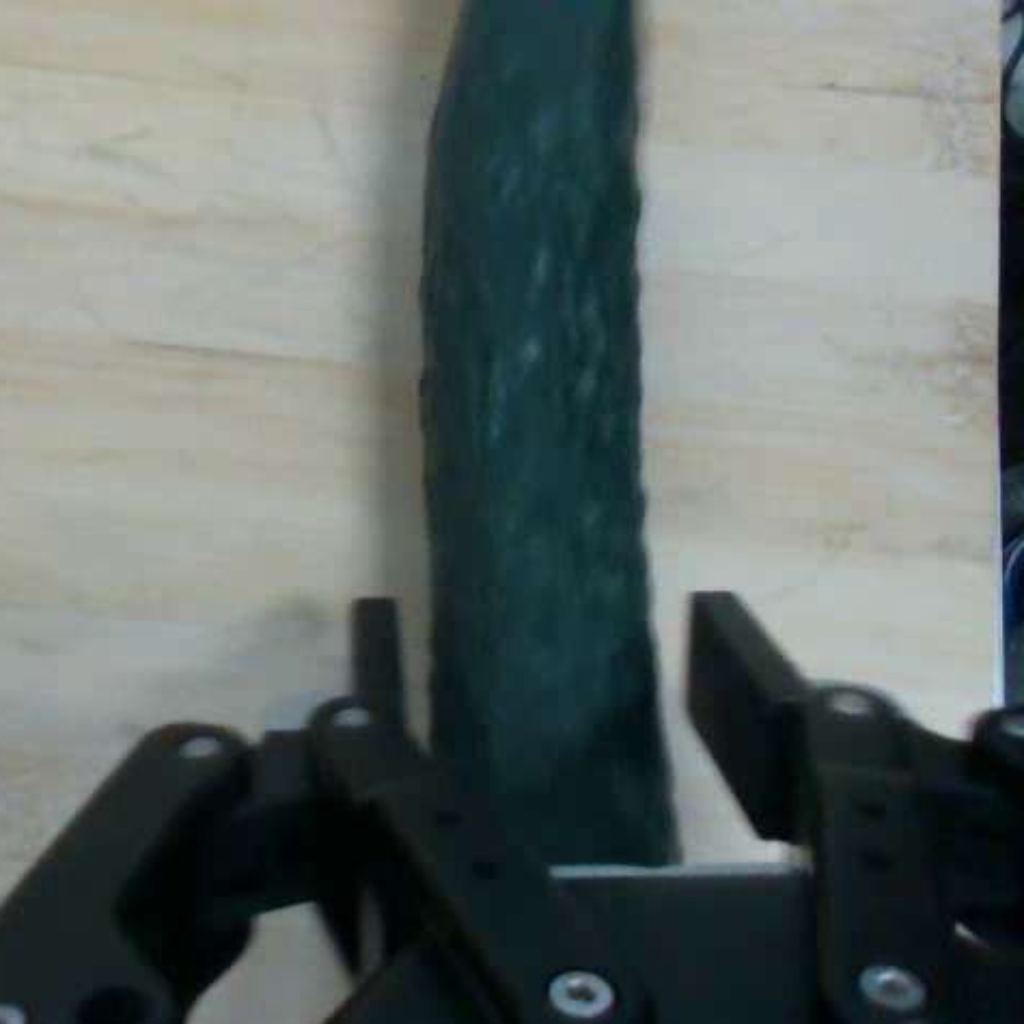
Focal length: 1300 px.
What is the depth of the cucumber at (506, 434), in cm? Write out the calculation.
Real size: about 3.3 cm
Edges: (423, 439), (639, 428)
Size in the image = sqrt((639 - 423)^2 + (439 - 428)^2) = 216 px
Distance = focal length * real size / size in the image = 1300 * 3.3 / 216 = 19.9 cm
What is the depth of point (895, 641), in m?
0.227
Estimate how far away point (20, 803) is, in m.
0.213
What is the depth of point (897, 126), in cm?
24.6
